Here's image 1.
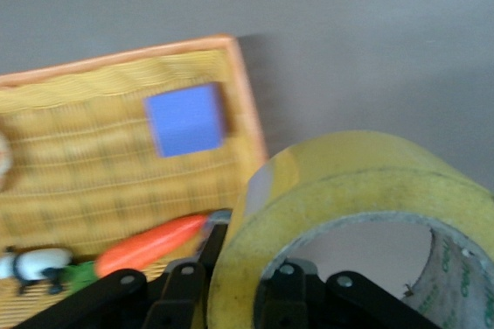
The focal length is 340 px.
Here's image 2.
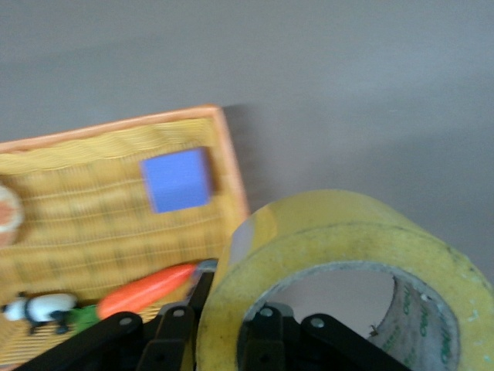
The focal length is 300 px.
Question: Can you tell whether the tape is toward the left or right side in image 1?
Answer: right

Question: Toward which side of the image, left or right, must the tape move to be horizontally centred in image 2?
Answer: left

